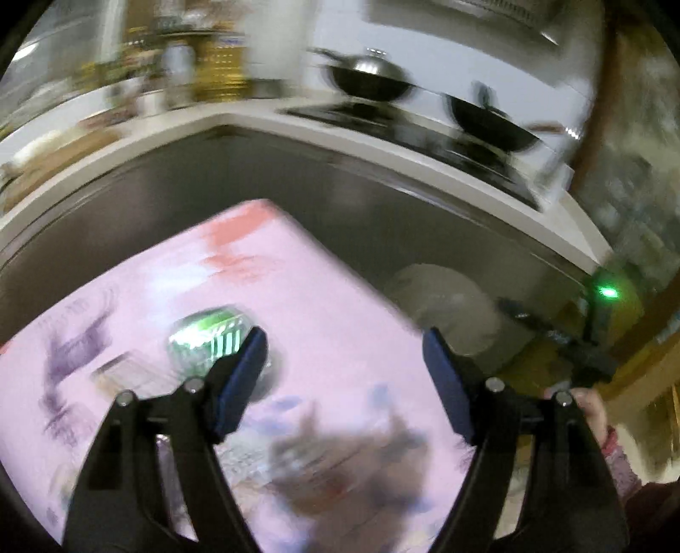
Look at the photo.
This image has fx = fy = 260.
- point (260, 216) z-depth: 449 millimetres
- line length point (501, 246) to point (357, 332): 443 millimetres
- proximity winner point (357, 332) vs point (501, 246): point (357, 332)
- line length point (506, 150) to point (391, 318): 623 millimetres
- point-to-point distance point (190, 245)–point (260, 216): 138 millimetres
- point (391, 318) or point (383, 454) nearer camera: point (383, 454)
